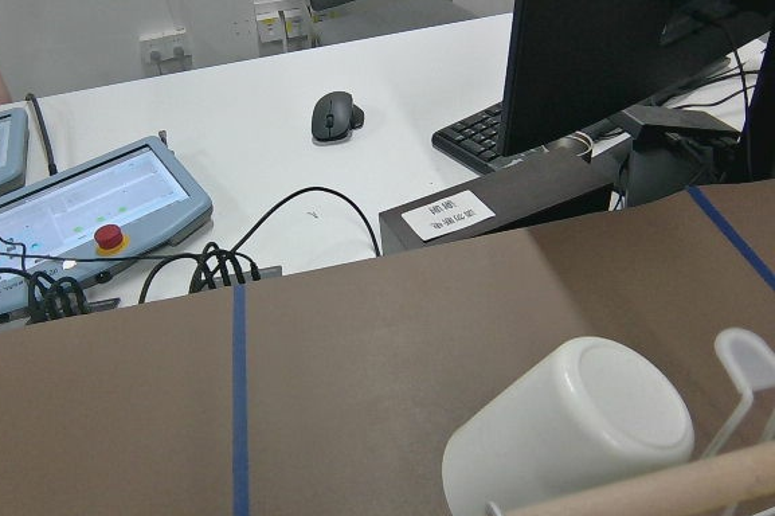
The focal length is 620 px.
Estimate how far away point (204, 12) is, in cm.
224.8
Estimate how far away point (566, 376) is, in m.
0.231
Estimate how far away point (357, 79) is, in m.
1.010
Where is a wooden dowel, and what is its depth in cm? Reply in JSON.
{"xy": [692, 488], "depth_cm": 18.4}
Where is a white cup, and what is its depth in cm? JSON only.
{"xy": [594, 417], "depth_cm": 22.0}
